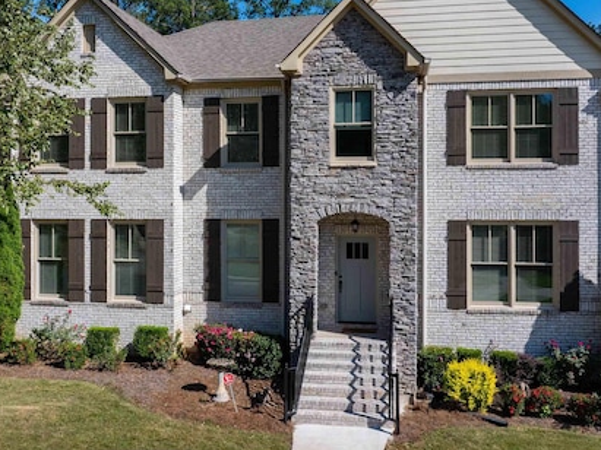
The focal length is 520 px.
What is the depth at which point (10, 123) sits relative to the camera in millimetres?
9164

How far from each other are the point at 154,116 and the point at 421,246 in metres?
7.24

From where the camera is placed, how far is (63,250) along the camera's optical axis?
13.5 metres

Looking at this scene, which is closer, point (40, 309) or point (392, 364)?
point (392, 364)

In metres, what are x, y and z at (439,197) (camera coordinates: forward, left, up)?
(12.24, -3.24, 0.64)

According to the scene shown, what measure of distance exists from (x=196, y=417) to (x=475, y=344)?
6514mm

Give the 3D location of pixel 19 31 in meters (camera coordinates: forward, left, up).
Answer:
(9.75, 5.41, 3.73)

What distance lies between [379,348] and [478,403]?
2.17 metres

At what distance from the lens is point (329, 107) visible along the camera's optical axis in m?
11.4

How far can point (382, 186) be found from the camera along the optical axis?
1115 cm

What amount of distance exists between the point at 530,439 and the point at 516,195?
17.5 feet

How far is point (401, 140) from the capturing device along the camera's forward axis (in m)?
11.0

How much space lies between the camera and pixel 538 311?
470 inches

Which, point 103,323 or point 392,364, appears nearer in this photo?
point 392,364

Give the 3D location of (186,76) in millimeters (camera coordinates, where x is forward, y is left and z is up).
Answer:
(12750, 2839, 3698)

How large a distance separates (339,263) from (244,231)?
254cm

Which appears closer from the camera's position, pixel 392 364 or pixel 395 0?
pixel 392 364

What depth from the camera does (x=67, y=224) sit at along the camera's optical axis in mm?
13326

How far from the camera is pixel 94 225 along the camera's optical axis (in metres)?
13.1

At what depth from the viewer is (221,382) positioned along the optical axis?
1018 centimetres

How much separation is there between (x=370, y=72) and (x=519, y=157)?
4.05 metres
